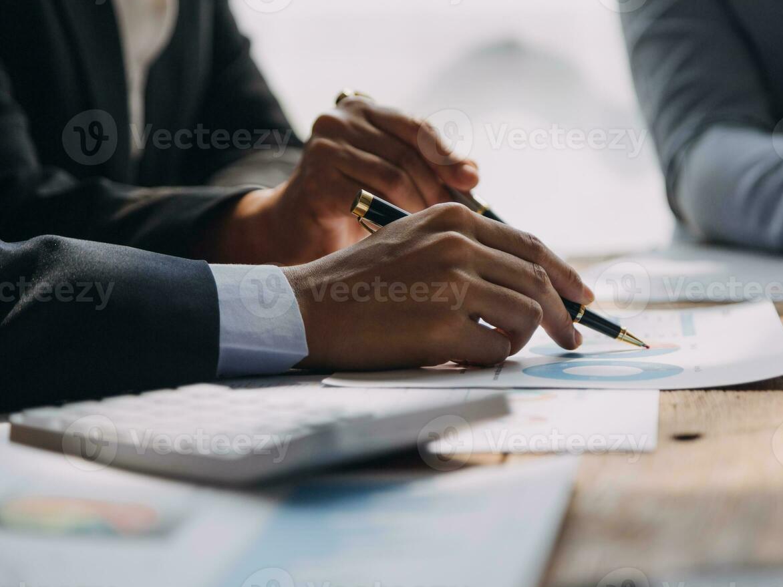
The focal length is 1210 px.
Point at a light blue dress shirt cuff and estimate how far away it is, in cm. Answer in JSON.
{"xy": [257, 320], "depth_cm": 54.3}
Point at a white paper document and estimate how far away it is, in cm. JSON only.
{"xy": [627, 364], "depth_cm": 57.0}
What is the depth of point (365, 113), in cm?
72.2
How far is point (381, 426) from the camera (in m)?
0.444
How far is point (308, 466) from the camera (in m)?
0.437
